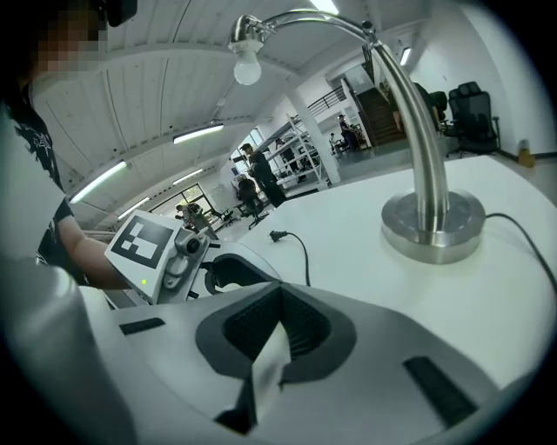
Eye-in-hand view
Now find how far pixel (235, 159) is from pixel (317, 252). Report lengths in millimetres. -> 5236 mm
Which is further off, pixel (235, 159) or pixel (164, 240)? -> Pixel (235, 159)
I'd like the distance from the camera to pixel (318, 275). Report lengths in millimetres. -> 177 mm
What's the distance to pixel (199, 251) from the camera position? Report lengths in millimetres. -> 144 mm
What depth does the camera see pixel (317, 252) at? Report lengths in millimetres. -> 224 mm
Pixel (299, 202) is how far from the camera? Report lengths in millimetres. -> 541 mm
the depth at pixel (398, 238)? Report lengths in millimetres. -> 131 mm
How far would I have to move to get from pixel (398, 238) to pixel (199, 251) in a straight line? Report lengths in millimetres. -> 246 mm
